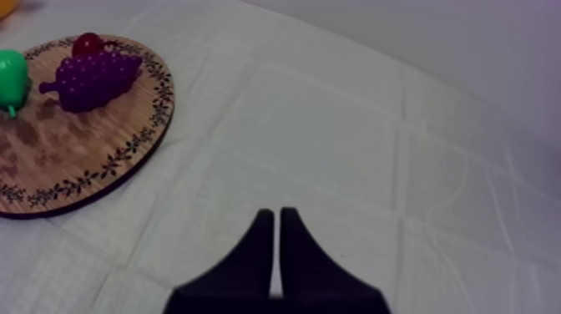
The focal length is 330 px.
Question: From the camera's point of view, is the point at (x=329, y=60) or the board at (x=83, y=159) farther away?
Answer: The point at (x=329, y=60).

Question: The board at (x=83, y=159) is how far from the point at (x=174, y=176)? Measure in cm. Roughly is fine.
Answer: 10 cm.

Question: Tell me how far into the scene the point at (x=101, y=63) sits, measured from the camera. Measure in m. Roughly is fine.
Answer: 0.32 m.

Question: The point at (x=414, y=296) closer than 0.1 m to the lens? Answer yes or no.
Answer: No.

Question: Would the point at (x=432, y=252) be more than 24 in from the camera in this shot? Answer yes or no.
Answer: No.

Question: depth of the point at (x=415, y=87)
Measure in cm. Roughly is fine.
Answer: 54 cm.

